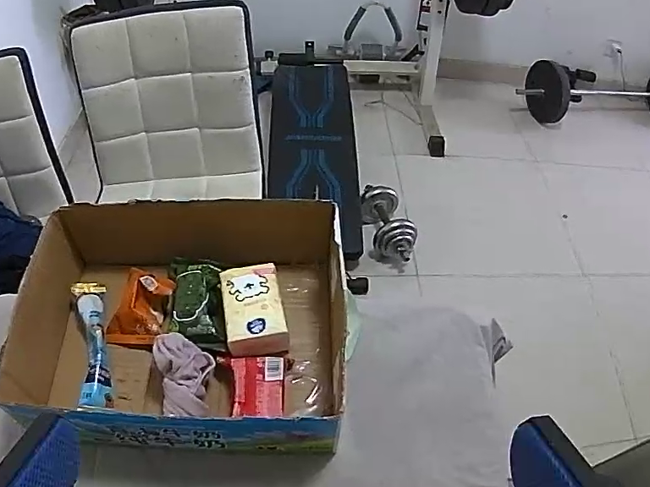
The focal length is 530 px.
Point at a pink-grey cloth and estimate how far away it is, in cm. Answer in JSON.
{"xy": [185, 373], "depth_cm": 49.8}
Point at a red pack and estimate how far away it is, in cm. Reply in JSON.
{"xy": [260, 385], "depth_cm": 50.8}
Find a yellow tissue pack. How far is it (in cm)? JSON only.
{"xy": [253, 309], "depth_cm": 54.2}
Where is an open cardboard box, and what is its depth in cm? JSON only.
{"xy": [44, 271], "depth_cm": 53.7}
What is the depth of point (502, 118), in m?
2.04
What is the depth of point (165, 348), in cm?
50.2
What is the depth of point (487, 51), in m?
2.11
